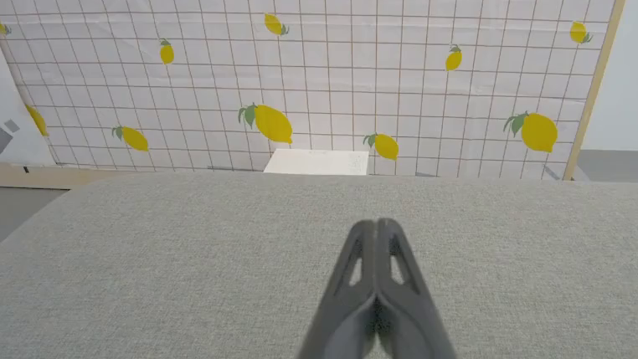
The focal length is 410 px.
Query: Guess how far the spot at pixel x=378, y=38 is from the lens. Report lengths in centimeters. Tell me briefly.
Result: Roughly 82.2 cm.
Query: Guess how far the spot at pixel x=565, y=61 is from the lens. Report lengths in centimeters. Tell me briefly.
Result: Roughly 78.2 cm.
Query: Guess how far the spot at pixel x=409, y=195 is from the lens. Report lengths in centimeters. Tell me briefly.
Result: Roughly 38.8 cm.
Query: Guess how far the spot at pixel x=109, y=99 is from the lens. Report lengths in centimeters. Tell me briefly.
Result: Roughly 98.5 cm.
Query: Guess how far the spot at pixel x=216, y=345 is from the lens. Report lengths in centimeters. Tell me briefly.
Result: Roughly 24.8 cm.
Query: Guess how far the spot at pixel x=574, y=141 is from the lens. Report lengths in centimeters. Tell me briefly.
Result: Roughly 86.0 cm.
Query: Please report the distance between the lens and the spot at pixel x=182, y=315. Report lengths in centimeters. Answer in a sentence.
Result: It's 27.2 cm away.
